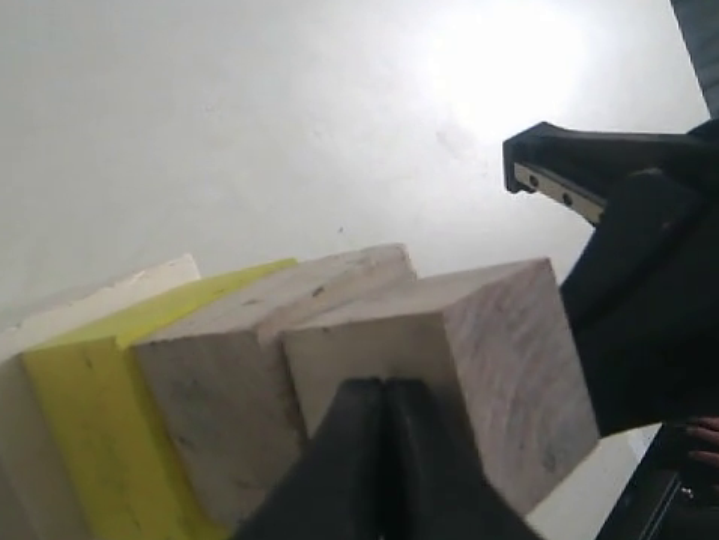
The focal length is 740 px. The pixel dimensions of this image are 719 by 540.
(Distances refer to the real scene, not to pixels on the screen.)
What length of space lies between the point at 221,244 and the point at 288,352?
232 mm

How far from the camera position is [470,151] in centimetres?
51.1

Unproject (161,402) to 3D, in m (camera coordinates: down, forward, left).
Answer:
(0.031, 0.176, 0.046)

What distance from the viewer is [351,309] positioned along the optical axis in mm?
142

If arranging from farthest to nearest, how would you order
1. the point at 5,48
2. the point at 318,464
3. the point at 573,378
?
the point at 5,48, the point at 573,378, the point at 318,464

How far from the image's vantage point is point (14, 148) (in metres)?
0.304

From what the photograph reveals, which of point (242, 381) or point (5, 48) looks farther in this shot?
point (5, 48)

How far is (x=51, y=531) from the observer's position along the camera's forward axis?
21.8cm

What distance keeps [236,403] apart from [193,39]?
265 mm

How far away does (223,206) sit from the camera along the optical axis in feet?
1.207

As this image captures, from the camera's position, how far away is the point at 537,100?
58.0cm

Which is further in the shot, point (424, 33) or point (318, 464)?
point (424, 33)

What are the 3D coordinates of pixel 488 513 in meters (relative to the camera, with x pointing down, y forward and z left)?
(0.026, 0.079, -0.014)

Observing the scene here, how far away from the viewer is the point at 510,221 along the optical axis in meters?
0.532

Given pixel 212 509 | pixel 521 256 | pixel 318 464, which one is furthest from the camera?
pixel 521 256

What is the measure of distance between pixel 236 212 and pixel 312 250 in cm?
5.0

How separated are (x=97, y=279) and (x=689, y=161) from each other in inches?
9.30

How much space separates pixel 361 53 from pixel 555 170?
226mm

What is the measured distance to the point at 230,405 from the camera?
15.5 cm

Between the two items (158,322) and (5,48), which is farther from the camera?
(5,48)

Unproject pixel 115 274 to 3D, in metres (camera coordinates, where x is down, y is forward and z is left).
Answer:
(0.002, 0.326, 0.106)

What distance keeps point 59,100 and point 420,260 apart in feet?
0.748

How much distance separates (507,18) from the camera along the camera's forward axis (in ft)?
1.865
